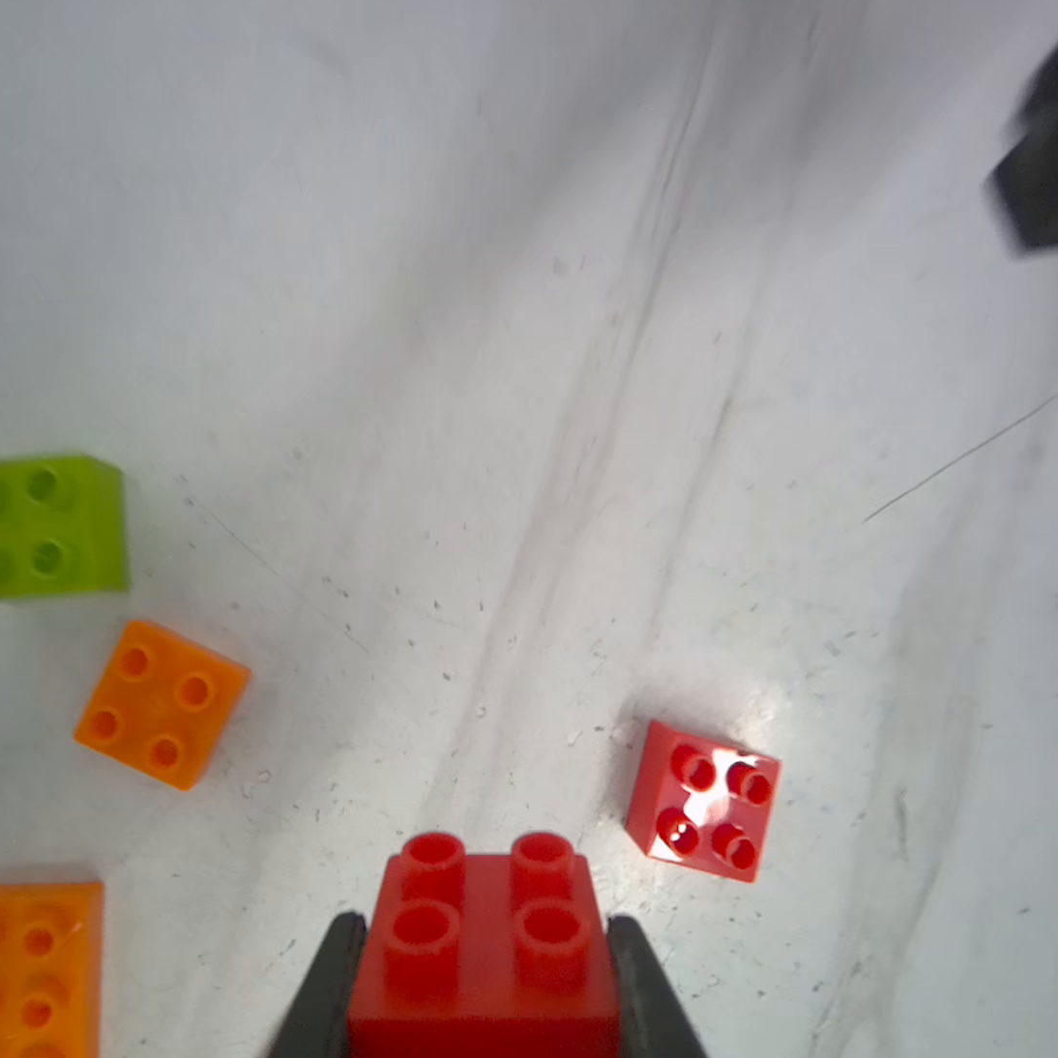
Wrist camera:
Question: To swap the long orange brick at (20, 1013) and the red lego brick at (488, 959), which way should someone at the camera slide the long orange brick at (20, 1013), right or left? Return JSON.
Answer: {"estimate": "right"}

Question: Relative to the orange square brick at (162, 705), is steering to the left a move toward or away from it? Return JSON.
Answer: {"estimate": "toward"}

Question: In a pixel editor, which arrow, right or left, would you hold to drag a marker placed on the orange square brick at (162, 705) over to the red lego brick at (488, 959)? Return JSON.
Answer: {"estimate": "right"}

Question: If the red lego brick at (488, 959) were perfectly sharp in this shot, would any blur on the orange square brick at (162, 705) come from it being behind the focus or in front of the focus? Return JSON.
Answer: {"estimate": "behind the focus"}

